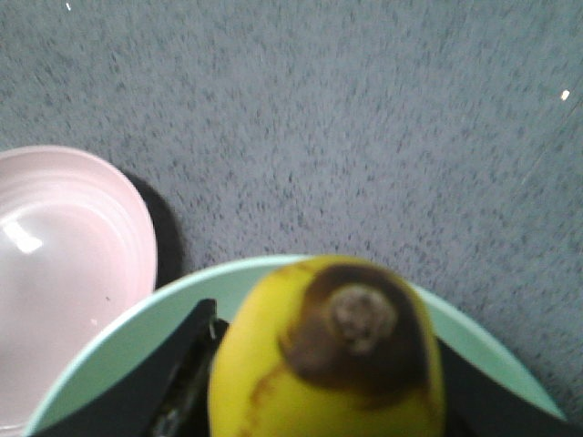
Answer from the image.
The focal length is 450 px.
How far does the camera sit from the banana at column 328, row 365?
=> Its depth is about 6.0 cm.
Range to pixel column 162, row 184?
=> That's 31.2 cm.
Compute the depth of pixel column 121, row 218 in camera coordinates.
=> Approximately 29.4 cm.
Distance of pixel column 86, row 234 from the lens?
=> Approximately 30.1 cm.
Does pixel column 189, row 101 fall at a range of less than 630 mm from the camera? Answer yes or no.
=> Yes.
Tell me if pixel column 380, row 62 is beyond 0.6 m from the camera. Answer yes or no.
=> No.
